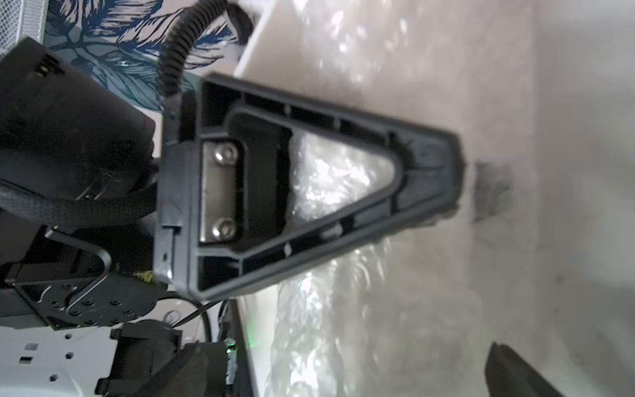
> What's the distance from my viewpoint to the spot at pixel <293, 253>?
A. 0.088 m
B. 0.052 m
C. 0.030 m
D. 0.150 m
A. 0.088 m
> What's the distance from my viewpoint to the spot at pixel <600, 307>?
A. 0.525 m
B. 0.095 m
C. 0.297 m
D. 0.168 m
B. 0.095 m
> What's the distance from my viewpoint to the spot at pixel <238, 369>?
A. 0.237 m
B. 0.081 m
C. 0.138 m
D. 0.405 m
D. 0.405 m
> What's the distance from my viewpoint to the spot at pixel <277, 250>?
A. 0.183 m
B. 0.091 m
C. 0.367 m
B. 0.091 m
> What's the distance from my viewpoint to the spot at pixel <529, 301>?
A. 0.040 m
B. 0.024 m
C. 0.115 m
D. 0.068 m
C. 0.115 m
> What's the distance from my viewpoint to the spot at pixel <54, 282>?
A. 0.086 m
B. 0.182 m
B. 0.182 m
